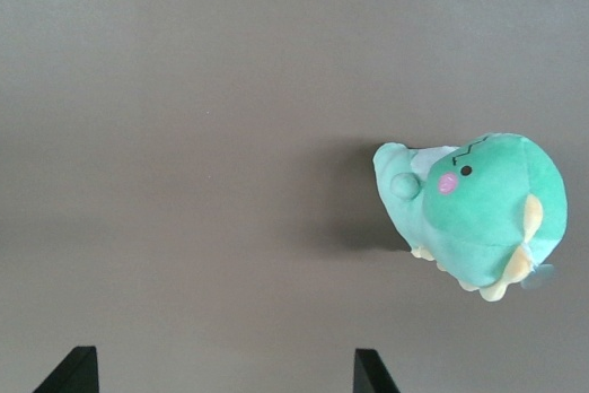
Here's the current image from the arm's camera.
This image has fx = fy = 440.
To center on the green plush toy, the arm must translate right.
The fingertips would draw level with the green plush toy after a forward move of 16 centimeters.
